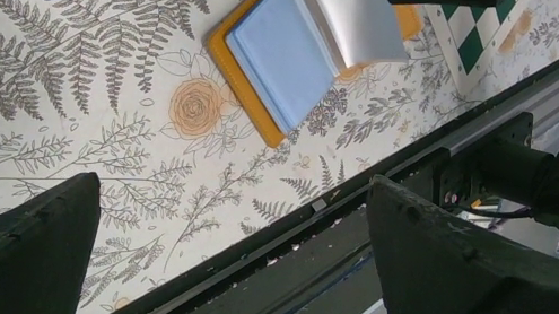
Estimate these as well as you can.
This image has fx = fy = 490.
Query: Are my finger tips less than 14 in off from the small orange book-like card holder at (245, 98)?
Result: Yes
